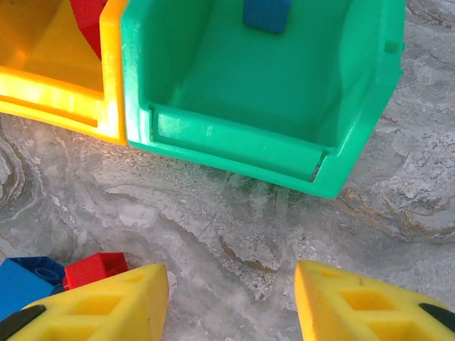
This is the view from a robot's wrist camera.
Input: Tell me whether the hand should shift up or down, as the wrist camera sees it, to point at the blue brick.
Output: up
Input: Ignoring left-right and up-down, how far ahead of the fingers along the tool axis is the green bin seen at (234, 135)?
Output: 68 mm
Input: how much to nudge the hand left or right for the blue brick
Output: right by 26 mm
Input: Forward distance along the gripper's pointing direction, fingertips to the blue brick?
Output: 151 mm
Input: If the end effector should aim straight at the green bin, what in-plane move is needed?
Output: right by 3 mm / up by 27 mm
